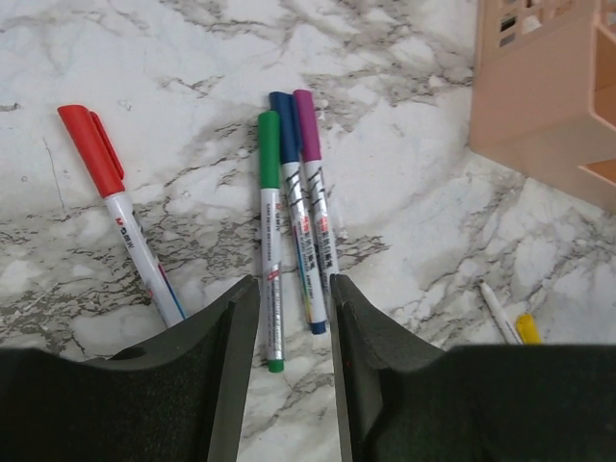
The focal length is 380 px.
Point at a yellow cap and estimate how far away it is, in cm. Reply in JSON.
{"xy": [525, 324], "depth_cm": 31.5}
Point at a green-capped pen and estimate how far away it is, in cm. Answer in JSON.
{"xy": [268, 119], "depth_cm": 20.4}
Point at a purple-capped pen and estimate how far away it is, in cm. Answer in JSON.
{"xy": [311, 149], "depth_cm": 22.0}
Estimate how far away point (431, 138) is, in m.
0.283
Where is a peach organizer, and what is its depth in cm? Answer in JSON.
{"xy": [544, 93], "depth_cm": 25.3}
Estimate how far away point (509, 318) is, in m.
0.317
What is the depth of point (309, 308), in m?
0.216
